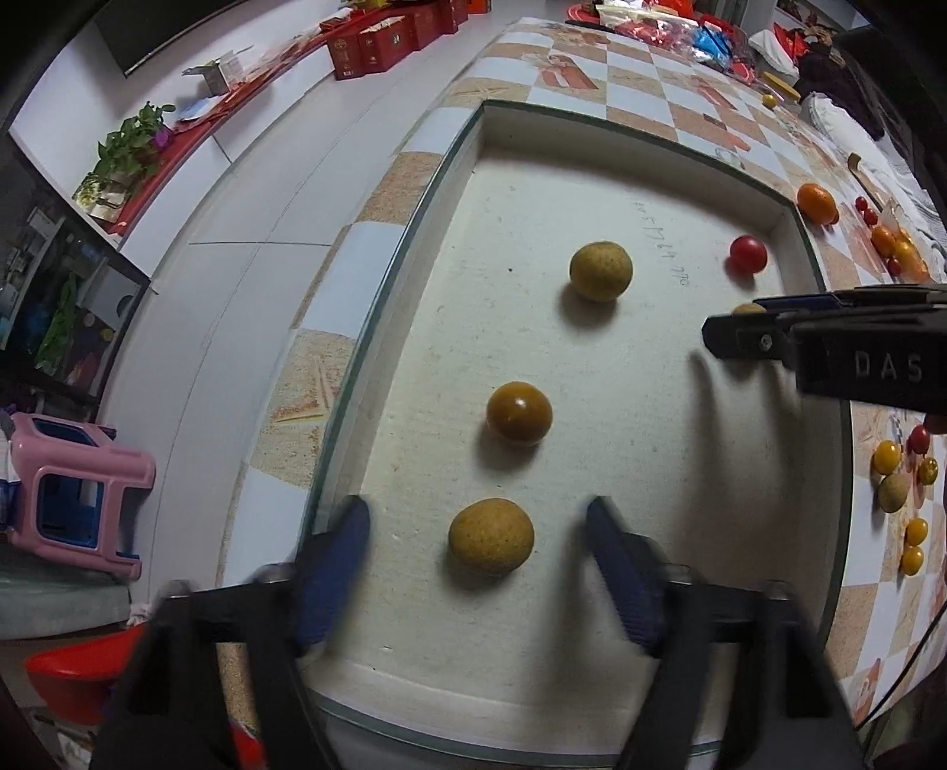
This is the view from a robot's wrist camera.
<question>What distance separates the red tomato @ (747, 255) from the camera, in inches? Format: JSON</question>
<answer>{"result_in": 6}</answer>
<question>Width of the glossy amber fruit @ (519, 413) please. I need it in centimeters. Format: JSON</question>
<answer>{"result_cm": 2}</answer>
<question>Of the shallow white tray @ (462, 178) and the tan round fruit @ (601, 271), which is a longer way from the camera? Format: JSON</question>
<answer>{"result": "shallow white tray"}</answer>
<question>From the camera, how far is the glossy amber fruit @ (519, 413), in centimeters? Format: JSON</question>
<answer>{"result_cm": 12}</answer>
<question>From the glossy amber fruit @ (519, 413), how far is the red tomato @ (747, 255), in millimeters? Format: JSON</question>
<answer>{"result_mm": 156}</answer>
